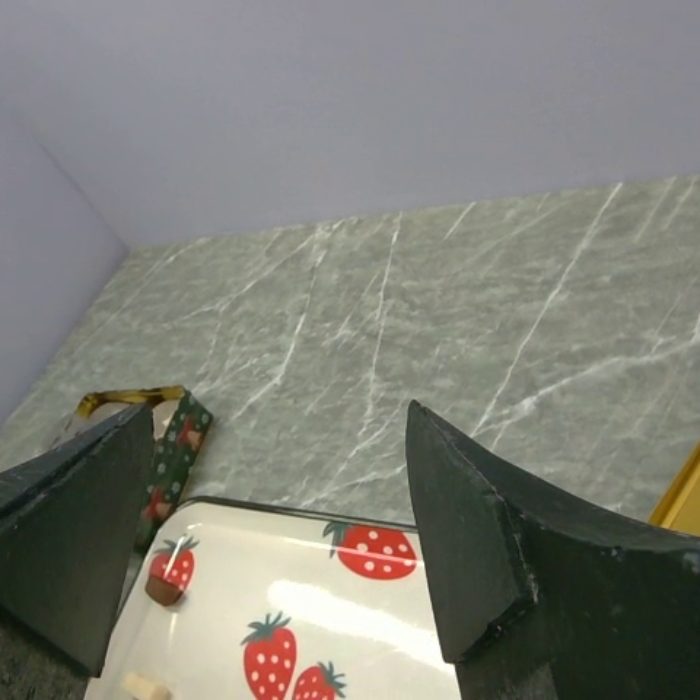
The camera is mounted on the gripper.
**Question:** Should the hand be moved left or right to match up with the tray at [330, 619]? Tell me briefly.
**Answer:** To grasp the tray at [330, 619], the jaws have to slide right.

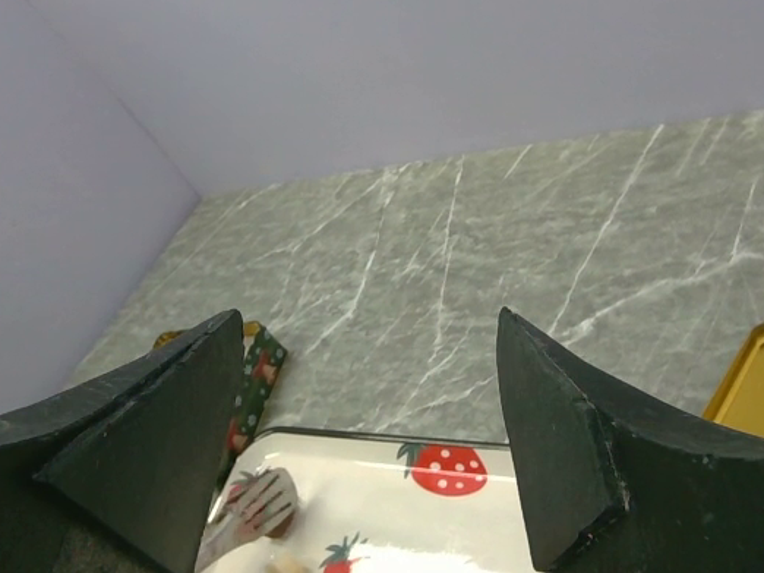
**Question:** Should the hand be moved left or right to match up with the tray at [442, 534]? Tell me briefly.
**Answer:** To grasp the tray at [442, 534], the jaws have to slide right.

